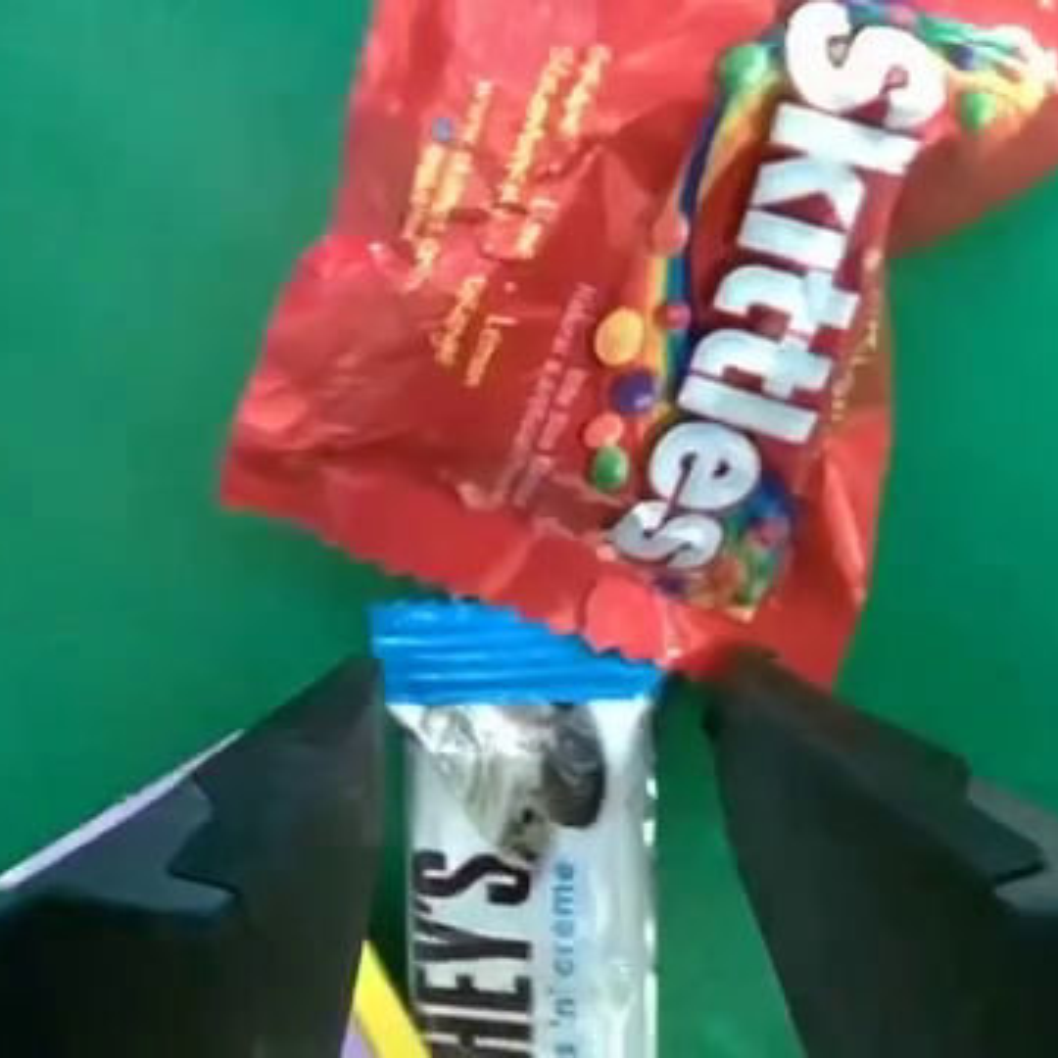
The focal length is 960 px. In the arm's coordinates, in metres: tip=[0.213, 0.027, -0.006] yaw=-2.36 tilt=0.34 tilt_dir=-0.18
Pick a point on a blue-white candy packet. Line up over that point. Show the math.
Blue-white candy packet: pixel (515, 856)
Going straight down, the gripper lands at: (561, 690)
Gap right in the image ≈ -0.003 m
Gap up in the image ≈ -0.015 m
Image right, in the arm's axes = (cos(yaw), sin(yaw)) = (cos(-2.36), sin(-2.36)) = (-0.710, -0.704)
Image up, in the arm's axes = (-sin(yaw), cos(yaw)) = (0.704, -0.710)
Move = gap right * image right + gap up * image up = -0.003 * (-0.710, -0.704) + (-0.015) * (0.704, -0.710) = (-0.008, 0.013) m
Goal = tip + move = (0.213, 0.027) + (-0.008, 0.013) = (0.205, 0.040) m
Distance to move = sqrt((-0.008)^2 + 0.013^2) = 0.015 m
Lined up before moving (within 0.02 m)? 0.015 < 0.02, so yes
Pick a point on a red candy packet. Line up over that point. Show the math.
Red candy packet: pixel (692, 327)
Going straight down, the gripper lands at: (561, 690)
Gap right in the image ≈ 0.014 m
Gap up in the image ≈ 0.038 m
Image right, in the arm's axes = (cos(yaw), sin(yaw)) = (cos(-2.36), sin(-2.36)) = (-0.710, -0.704)
Image up, in the arm's axes = (-sin(yaw), cos(yaw)) = (0.704, -0.710)
Move = gap right * image right + gap up * image up = 0.014 * (-0.710, -0.704) + 0.038 * (0.704, -0.710) = (0.017, -0.037) m
Goal = tip + move = (0.213, 0.027) + (0.017, -0.037) = (0.230, -0.010) m
Distance to move = sqrt(0.017^2 + (-0.037)^2) = 0.041 m
Lined up before moving (within 0.02 m)? 0.041 >= 0.02, so no
